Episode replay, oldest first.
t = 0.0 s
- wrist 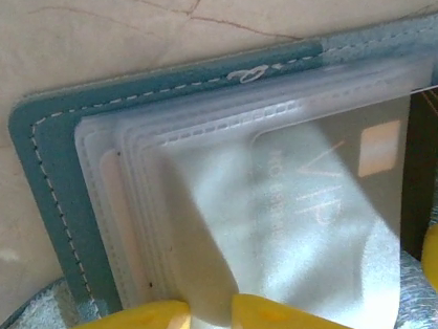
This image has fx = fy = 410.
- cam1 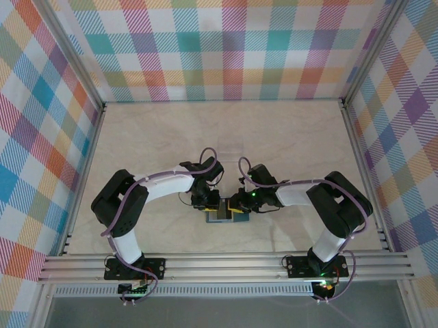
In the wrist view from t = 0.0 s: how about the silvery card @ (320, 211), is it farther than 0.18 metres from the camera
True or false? false
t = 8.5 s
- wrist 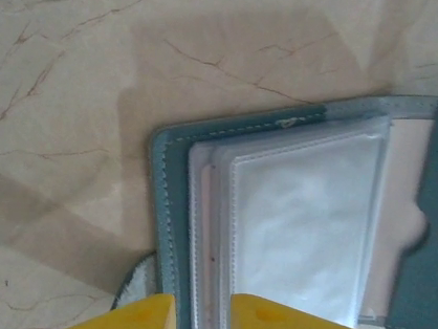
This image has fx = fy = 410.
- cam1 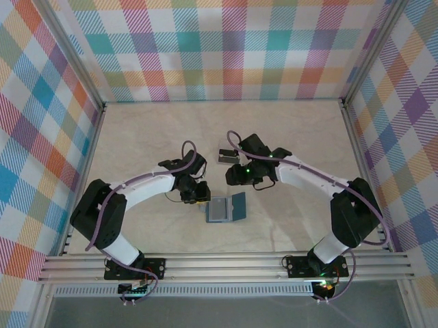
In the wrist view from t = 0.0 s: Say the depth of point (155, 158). 0.07 metres
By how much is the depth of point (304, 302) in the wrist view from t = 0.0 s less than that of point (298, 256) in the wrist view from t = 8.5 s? 0.04 metres
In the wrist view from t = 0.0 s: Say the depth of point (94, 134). 0.07 metres
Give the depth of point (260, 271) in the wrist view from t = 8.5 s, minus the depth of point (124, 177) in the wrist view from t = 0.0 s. 0.06 metres
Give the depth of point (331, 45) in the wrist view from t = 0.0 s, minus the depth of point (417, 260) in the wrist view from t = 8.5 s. -0.09 metres
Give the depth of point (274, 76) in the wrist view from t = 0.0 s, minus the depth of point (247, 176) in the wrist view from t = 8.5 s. -0.04 metres
